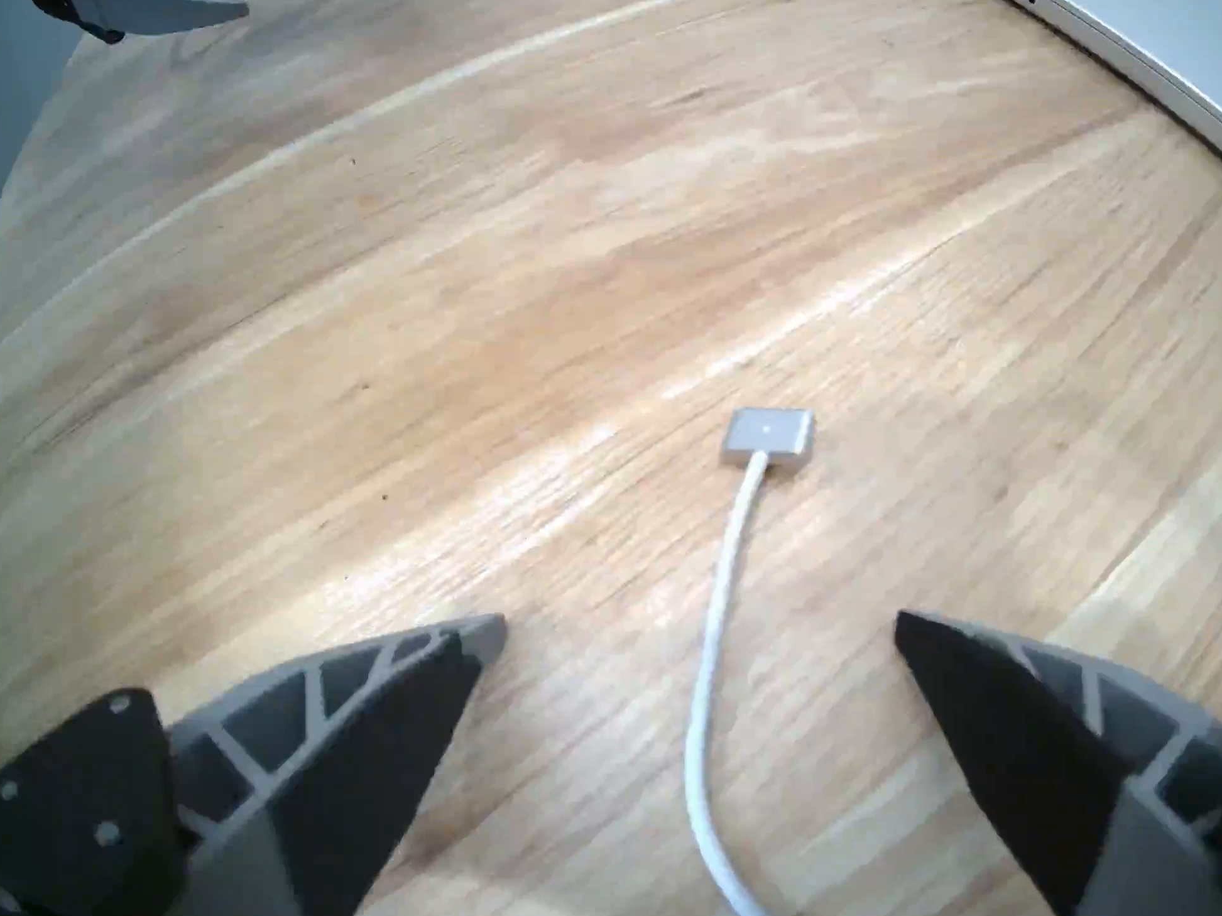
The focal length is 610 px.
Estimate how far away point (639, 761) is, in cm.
10.9
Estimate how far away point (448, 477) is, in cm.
13.7
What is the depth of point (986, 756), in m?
0.08
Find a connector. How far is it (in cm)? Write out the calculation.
Position in the image: (781, 431)
Edges: (725, 436), (813, 438)
Size in pixels = sqrt((813 - 725)**2 + (438 - 436)**2) = 88 px
True size ~ 1.9 cm
Depth = focal length * true size / size in pixels = 610 * 1.9 / 88 = 13.2 cm
